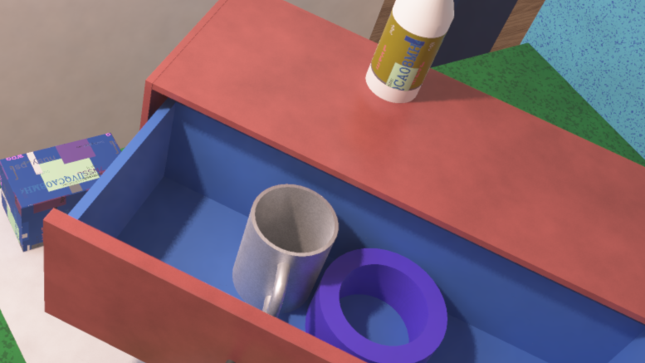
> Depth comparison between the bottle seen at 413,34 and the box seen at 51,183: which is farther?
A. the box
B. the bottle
A
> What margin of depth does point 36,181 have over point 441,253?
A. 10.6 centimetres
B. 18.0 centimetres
A
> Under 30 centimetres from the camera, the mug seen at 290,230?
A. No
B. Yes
A
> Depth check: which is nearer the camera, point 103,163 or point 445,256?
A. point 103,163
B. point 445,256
B
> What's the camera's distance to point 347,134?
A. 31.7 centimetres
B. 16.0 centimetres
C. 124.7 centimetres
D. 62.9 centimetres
D
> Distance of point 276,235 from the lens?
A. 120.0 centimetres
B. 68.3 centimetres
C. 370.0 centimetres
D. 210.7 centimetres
B
